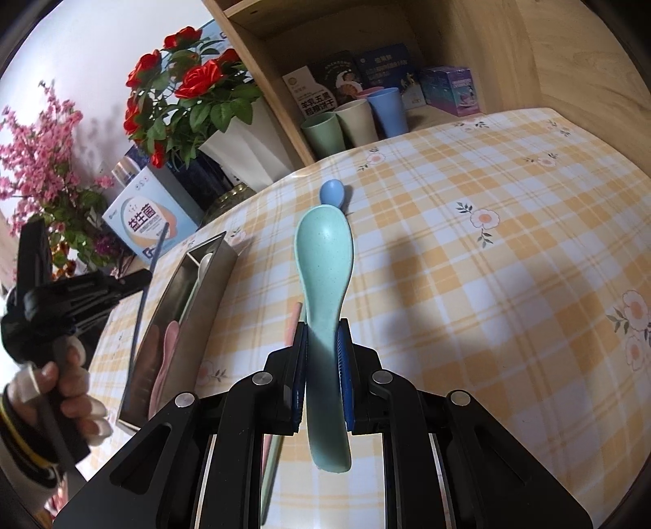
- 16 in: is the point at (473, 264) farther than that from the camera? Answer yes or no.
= No.
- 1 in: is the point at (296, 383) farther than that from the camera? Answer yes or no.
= Yes.
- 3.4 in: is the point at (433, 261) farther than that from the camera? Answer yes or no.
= Yes.
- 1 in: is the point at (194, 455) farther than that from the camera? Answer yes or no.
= Yes.
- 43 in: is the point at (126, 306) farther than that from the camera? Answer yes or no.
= No.
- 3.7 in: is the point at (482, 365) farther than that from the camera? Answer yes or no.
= Yes.
